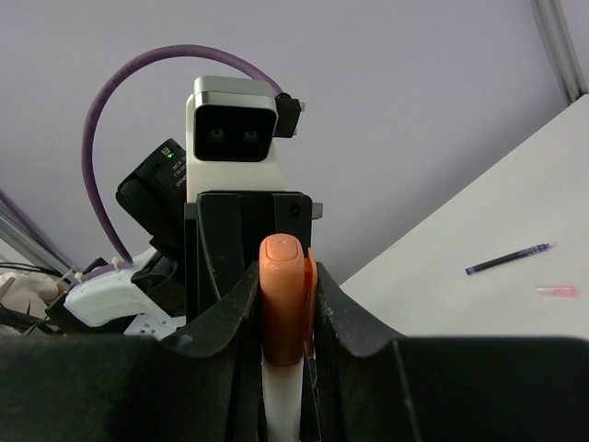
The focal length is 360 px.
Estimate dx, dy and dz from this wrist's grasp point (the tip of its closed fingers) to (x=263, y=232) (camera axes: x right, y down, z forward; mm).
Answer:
(-14, -15, 44)

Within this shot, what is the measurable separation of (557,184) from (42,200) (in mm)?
862

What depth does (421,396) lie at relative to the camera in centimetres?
3.6

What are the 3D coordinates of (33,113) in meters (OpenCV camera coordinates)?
(-0.418, -0.174, 0.573)

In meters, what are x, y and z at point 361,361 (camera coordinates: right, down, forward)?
(0.009, 0.019, 0.049)

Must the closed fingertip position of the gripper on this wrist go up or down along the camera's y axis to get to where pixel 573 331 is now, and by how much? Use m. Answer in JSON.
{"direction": "down", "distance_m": 0.102}

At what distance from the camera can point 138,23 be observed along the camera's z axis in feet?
1.854

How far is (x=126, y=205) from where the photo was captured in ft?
0.859

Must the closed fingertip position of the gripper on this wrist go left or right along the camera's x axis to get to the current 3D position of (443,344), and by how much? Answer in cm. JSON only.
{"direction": "right", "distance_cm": 1.7}

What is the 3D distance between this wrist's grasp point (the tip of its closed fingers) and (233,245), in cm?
3.8

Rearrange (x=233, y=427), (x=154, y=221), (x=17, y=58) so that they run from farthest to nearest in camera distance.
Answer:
(x=17, y=58)
(x=154, y=221)
(x=233, y=427)

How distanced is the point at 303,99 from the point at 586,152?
483mm

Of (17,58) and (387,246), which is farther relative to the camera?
(387,246)

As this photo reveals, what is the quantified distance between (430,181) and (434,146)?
0.241 ft

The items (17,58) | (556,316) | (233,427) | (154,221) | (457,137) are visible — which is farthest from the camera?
(457,137)

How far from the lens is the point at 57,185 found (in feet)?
2.016

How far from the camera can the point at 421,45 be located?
2.191 feet

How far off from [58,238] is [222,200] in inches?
23.93

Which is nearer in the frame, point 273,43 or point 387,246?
point 273,43

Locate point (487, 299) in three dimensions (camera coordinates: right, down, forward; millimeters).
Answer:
(270, 108, 497)

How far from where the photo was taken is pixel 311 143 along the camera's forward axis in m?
0.687

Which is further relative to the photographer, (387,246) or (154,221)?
(387,246)

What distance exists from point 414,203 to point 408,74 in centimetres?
26.3

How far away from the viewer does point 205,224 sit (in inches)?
6.82

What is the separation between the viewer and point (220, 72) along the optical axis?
0.609 m

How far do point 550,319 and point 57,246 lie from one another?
772 millimetres

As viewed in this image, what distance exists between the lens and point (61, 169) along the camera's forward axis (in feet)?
1.994
